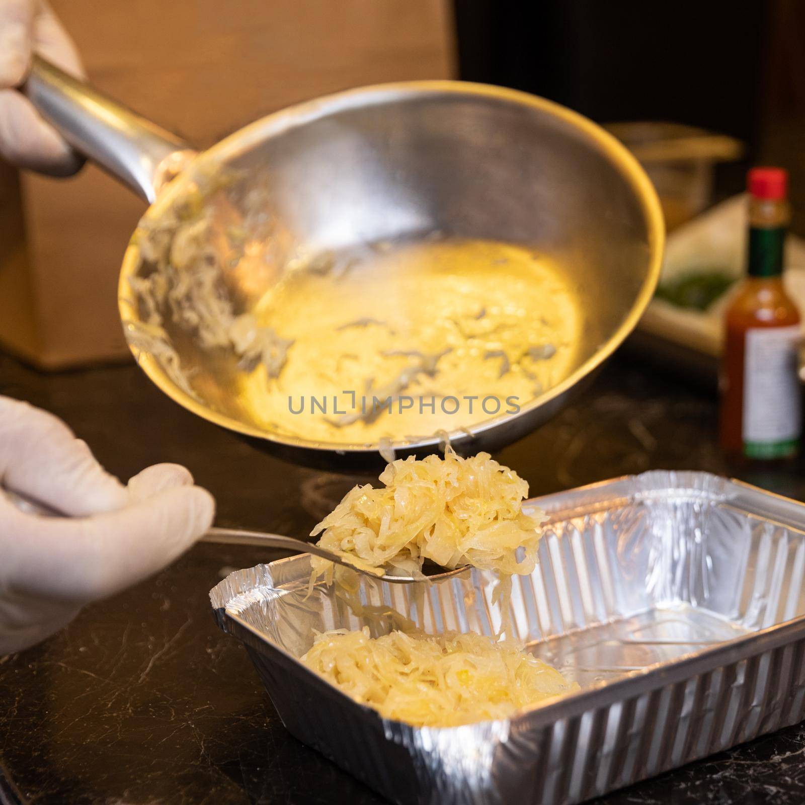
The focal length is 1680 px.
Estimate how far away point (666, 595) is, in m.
0.65
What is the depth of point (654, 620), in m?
0.64
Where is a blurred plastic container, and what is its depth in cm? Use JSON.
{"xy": [678, 163], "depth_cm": 103.1}
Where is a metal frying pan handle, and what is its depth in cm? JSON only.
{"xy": [107, 130], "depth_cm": 70.1}
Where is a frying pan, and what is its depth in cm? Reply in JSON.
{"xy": [393, 198], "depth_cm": 75.9}
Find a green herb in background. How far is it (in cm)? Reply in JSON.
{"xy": [696, 289], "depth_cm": 90.9}
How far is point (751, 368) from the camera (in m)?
0.75
